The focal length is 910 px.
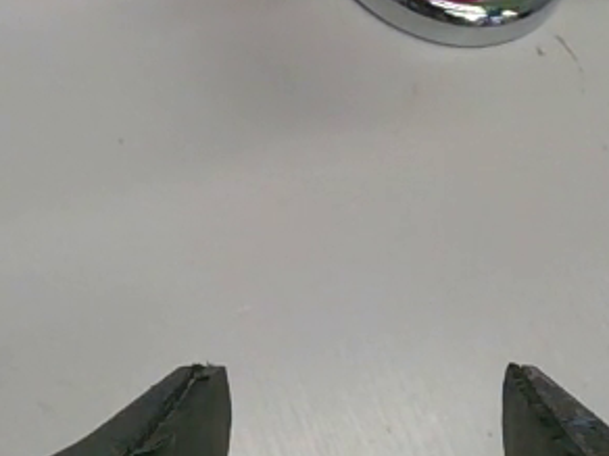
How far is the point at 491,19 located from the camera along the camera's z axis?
44.8cm

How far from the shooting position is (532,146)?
1.461 feet

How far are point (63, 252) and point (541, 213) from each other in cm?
22.0

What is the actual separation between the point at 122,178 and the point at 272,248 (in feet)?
0.23

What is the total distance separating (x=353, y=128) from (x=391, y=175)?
0.03m

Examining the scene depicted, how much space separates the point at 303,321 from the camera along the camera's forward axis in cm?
38.5

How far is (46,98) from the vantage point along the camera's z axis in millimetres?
397

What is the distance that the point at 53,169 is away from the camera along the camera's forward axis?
38.5cm

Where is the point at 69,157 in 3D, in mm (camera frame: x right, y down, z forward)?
(-97, -29, 389)

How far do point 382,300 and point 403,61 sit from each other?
0.12 meters

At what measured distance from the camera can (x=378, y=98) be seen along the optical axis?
1.426 feet

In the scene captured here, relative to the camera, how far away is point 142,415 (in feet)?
0.38

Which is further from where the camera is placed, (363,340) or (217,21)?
(217,21)

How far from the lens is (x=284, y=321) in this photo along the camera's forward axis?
1.258ft

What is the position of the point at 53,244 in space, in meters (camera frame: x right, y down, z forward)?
(-0.101, 0.007, 0.373)

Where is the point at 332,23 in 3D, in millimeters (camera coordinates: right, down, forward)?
(15, -99, 445)

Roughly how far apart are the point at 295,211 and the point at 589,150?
0.16m

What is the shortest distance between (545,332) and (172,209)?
177 millimetres

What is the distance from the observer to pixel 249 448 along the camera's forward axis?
0.36 metres

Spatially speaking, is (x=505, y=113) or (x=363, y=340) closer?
(x=363, y=340)
